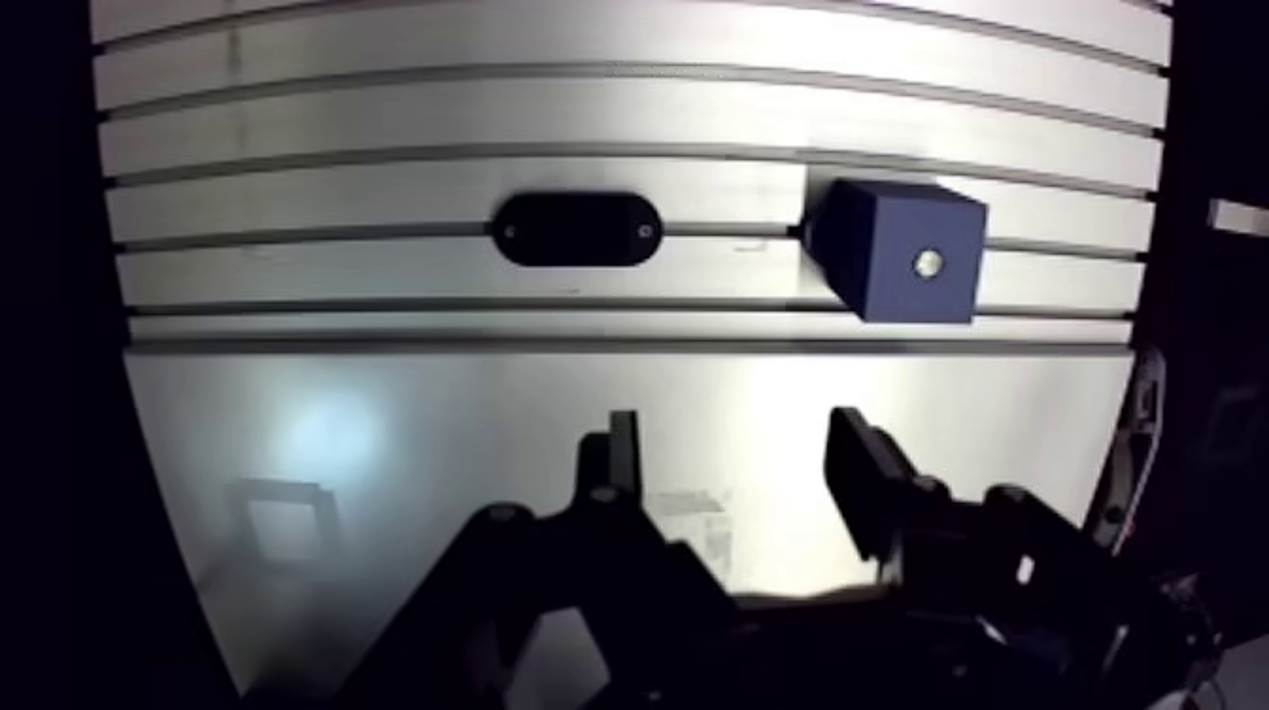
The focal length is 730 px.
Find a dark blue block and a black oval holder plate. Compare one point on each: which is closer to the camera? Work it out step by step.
Dark blue block: at (896, 235), depth ≈ 38.1 cm
Black oval holder plate: at (558, 227), depth ≈ 43.4 cm
Comparison: 38.1 < 43.4
Closer to the camera: dark blue block
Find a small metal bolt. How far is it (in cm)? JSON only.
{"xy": [928, 265], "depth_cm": 38.9}
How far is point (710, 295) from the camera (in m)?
0.468
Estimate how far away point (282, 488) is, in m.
0.510
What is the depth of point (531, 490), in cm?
51.0
